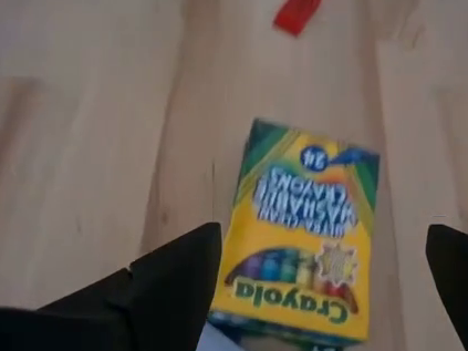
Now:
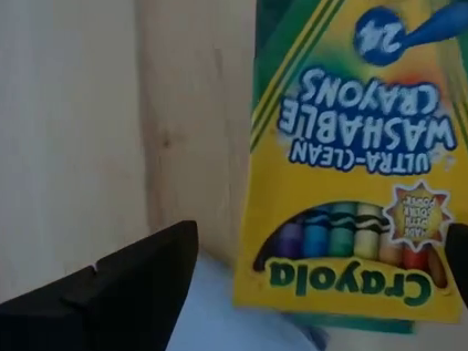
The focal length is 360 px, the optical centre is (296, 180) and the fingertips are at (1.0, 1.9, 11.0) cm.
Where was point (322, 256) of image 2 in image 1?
[274, 280]
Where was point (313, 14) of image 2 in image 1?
[278, 143]
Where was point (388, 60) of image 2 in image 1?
[319, 170]
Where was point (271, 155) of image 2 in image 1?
[247, 212]
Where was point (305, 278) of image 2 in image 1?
[261, 294]
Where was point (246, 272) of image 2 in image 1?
[220, 285]
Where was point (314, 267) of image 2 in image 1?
[268, 287]
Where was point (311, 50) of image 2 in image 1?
[276, 159]
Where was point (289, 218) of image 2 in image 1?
[253, 253]
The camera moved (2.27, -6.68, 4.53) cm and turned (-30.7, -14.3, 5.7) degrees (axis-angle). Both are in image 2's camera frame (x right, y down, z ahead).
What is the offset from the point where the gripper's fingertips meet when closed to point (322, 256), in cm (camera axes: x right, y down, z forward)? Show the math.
Same point in image 1: (274, 280)
Lens distortion: small
Without the rotation = (274, 280) rotated by (30.7, 14.3, -5.7) degrees = (367, 79)
Disparity in y = 79 - 256 = -177 px
Pixels from centre = 79 - 180 = -101 px
Depth = (focal length × move down - pixels from centre × move ahead) / disparity = (360 × (-6.68) - (-101) × 4.53) / (-177) = (-2404.8 - (-457.53)) / (-177) = -1947.27 / (-177) = 11.0 cm
Right of the camera = (x - centre x) × depth / focal length = (322 - 296) × 11.0 / 360 = 0.8 cm
Down from the camera = (y - centre y) × depth / focal length = (256 - 180) × 11.0 / 360 = 2.3 cm
From the fingertips = (right, down, depth) - fingertips = (0.8, 2.3, 11.0) - (1.0, 1.9, 11.0) = (-0.2, 0.4, 0.0) cm
If I closed now, would that point be between the fingertips? yes
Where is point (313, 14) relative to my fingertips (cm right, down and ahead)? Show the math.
Same point in image 1: (278, 143)
Lens distortion: small
Without the rotation = (278, 143) rotated by (30.7, 14.3, -5.7) degrees = (362, -94)
Disparity in y = -94 - 14 = -108 px
Pixels from centre = -94 - 180 = -274 px
Depth = (focal length × move down - pixels from centre × move ahead) / disparity = (360 × (-6.68) - (-274) × 4.53) / (-108) = (-2404.8 - (-1241.22)) / (-108) = -1163.58 / (-108) = 10.8 cm
Right of the camera = (x - centre x) × depth / focal length = (313 - 296) × 10.8 / 360 = 0.5 cm
Down from the camera = (y - centre y) × depth / focal length = (14 - 180) × 10.8 / 360 = -5.0 cm
From the fingertips = (right, down, depth) - fingertips = (0.5, -5.0, 10.8) - (1.0, 1.9, 11.0) = (-0.5, -6.9, -0.2) cm
If I closed now, would that point be between the fingertips? no
